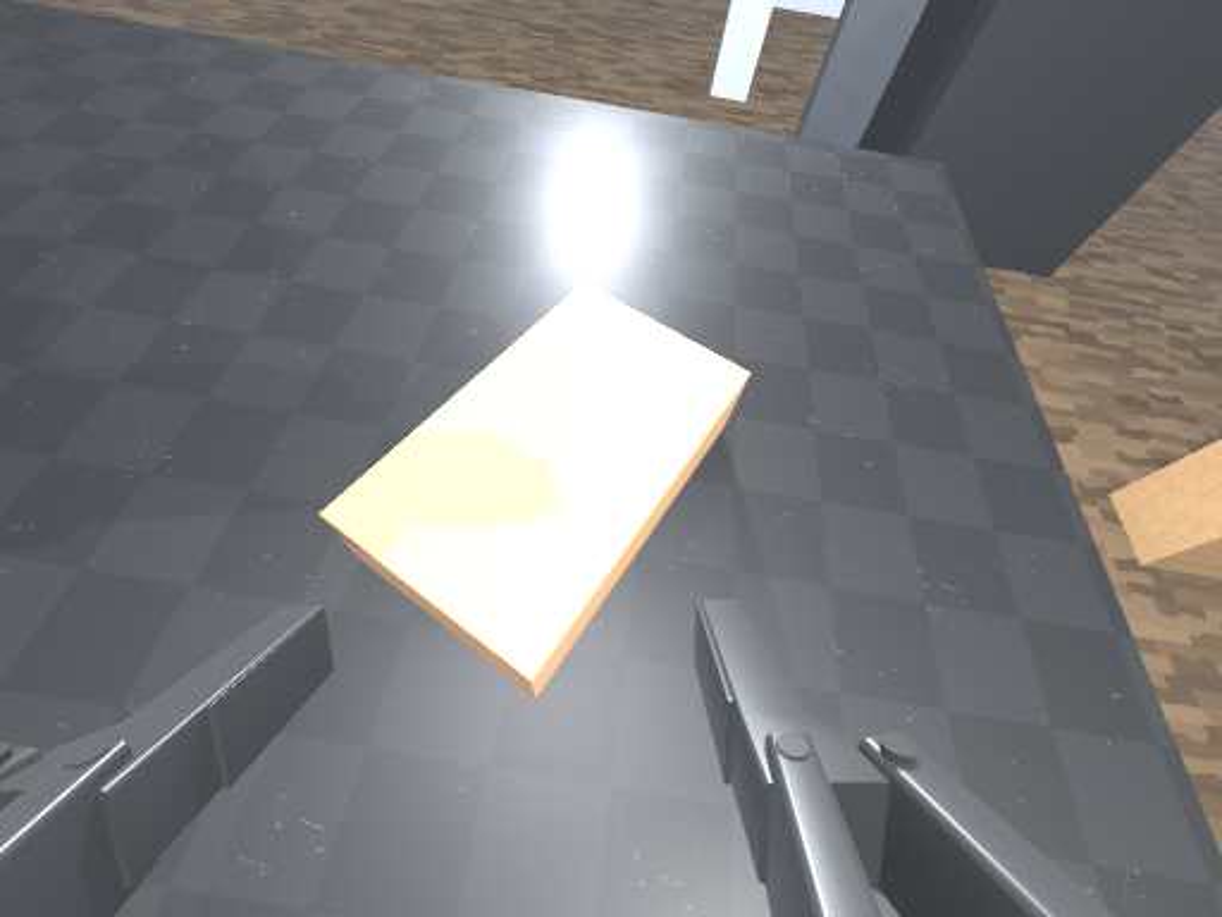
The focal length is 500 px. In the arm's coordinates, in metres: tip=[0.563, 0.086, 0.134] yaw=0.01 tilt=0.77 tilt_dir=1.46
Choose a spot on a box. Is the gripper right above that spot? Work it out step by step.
Box: pixel (540, 481)
Where the gripper would land if lowered straight down: (532, 701)
Offset right in the picture ≈ 0.000 m
Offset up in the picture ≈ 0.091 m
Picture right, in the arm's axes = (cos(yaw), sin(yaw)) = (cos(0.01), sin(0.01)) = (1.000, 0.010)
Picture up, in the arm's axes = (-sin(yaw), cos(yaw)) = (-0.010, 1.000)
Move = offset right × picture right + offset up × picture up = 0.000 × (1.000, 0.010) + 0.091 × (-0.010, 1.000) = (-0.001, 0.091) m
Goal = tip + move = (0.563, 0.086) + (-0.001, 0.091) = (0.562, 0.177) m
Length of the move = √((-0.001)² + 0.091²) = 0.091 m
Lined up (within 0.02 m)? 0.091 ≥ 0.02, so no
